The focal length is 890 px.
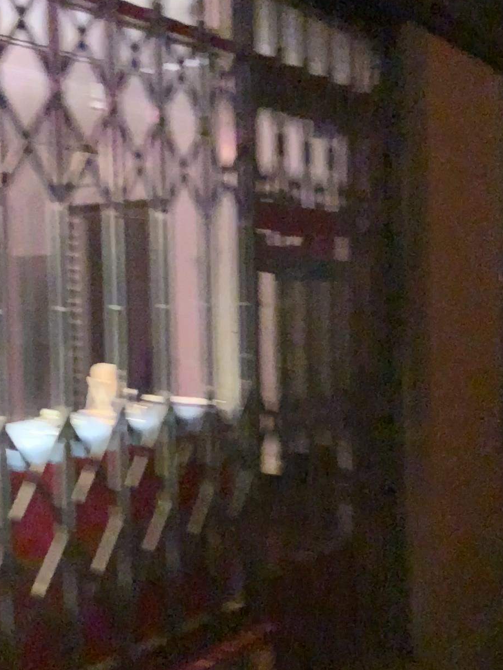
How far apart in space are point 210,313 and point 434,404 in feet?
4.29

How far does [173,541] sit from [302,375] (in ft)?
2.63

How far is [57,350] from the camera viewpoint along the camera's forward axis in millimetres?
3609

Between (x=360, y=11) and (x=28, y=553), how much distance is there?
6.51ft

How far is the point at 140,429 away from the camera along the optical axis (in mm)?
2061

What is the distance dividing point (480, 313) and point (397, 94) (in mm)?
1124

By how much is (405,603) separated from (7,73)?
226 centimetres

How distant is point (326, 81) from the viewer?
2701 mm

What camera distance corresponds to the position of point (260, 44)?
242 cm

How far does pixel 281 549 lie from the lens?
2.71 m

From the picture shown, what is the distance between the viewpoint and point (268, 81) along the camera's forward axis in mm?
2466

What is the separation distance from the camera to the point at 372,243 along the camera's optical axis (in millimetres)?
2926

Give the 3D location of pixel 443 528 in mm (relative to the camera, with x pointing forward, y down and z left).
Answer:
(3359, 739, -730)

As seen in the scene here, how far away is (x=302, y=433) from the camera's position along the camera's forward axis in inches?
109

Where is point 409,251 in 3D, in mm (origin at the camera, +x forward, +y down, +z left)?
(3081, -293, -554)

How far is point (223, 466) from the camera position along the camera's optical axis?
230cm

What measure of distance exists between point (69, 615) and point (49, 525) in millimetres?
216

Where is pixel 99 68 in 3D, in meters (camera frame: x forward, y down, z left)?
(1.88, -0.56, 0.32)
